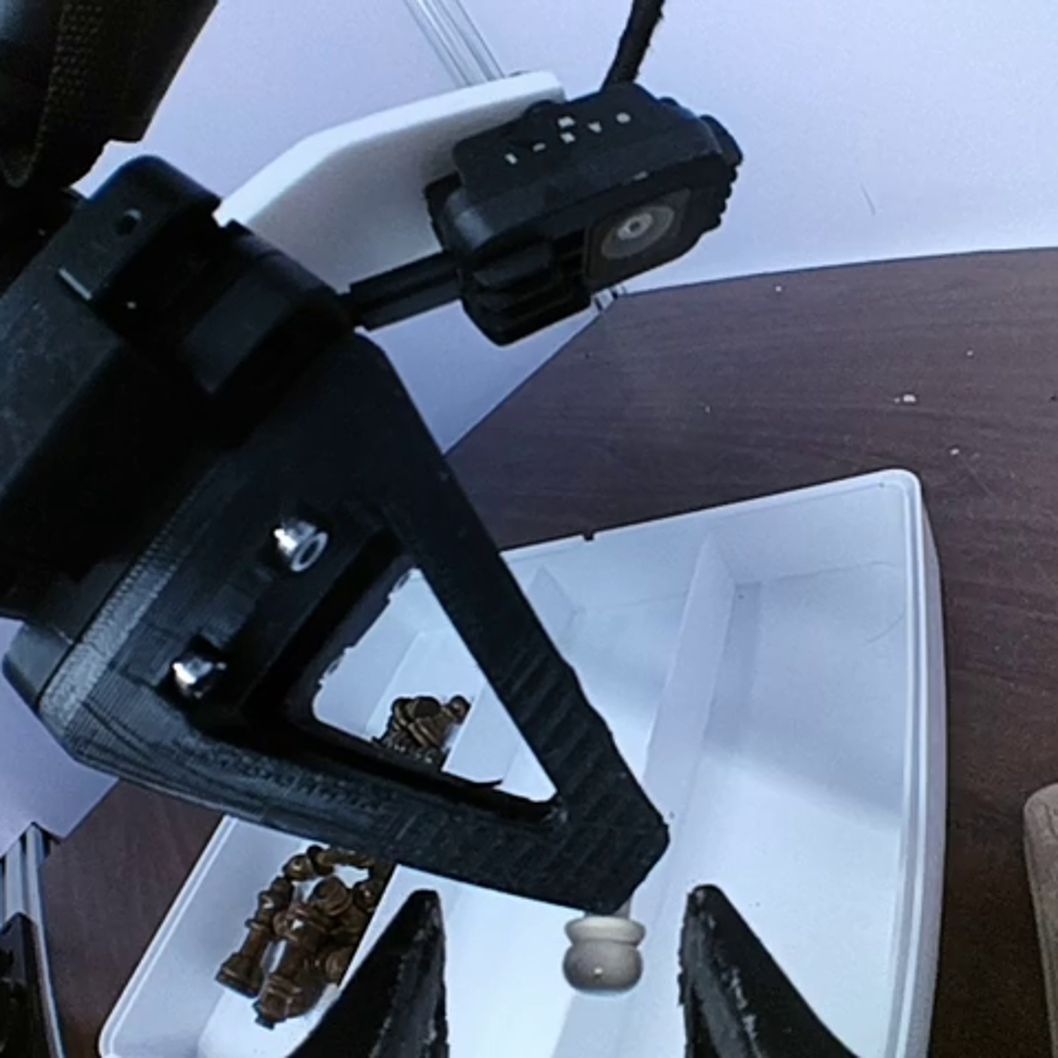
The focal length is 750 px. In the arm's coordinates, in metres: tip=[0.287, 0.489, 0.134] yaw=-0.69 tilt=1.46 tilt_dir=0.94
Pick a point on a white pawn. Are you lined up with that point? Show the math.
White pawn: at (602, 957)
Going straight down, the gripper lands at: (565, 924)
Error right in the picture ≈ 0.004 m
Error up in the picture ≈ -0.005 m
Picture right, in the arm's axes = (cos(yaw), sin(yaw)) = (cos(-0.69), sin(-0.69)) = (0.771, -0.637)
Picture up, in the arm's axes = (-sin(yaw), cos(yaw)) = (0.637, 0.771)
Move = error right × picture right + error up × picture up = 0.004 × (0.771, -0.637) + (-0.005) × (0.637, 0.771) = (0.000, -0.006) m
New position = tip + move = (0.287, 0.489) + (0.000, -0.006) = (0.287, 0.483) m
Distance to move = √(0.000² + (-0.006)²) = 0.006 m
Lined up (within 0.02 m)? 0.006 < 0.02, so yes
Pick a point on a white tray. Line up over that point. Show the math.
White tray: at (754, 644)
Going straight down, the gripper lands at: (565, 924)
Error right in the picture ≈ 0.021 m
Error up in the picture ≈ 0.160 m
Picture right, in the arm's axes = (cos(yaw), sin(yaw)) = (cos(-0.69), sin(-0.69)) = (0.771, -0.637)
Picture up, in the arm's axes = (-sin(yaw), cos(yaw)) = (0.637, 0.771)
Move = error right × picture right + error up × picture up = 0.021 × (0.771, -0.637) + 0.160 × (0.637, 0.771) = (0.118, 0.110) m
New position = tip + move = (0.287, 0.489) + (0.118, 0.110) = (0.405, 0.599) m
Distance to move = √(0.118² + 0.110²) = 0.161 m
Lined up before the move (within 0.02 m)? 0.161 ≥ 0.02, so no
